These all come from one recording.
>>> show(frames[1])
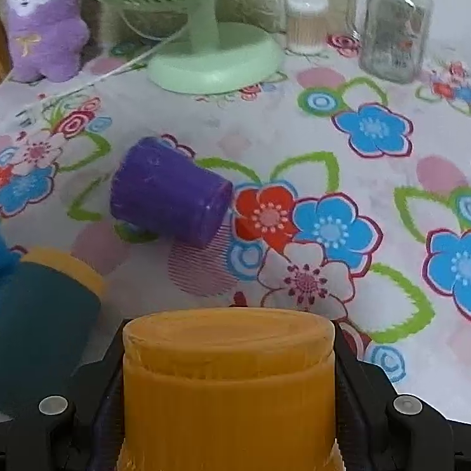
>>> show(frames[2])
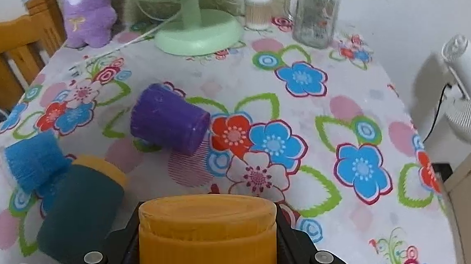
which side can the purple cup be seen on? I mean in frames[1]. left
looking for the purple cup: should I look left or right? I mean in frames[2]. left
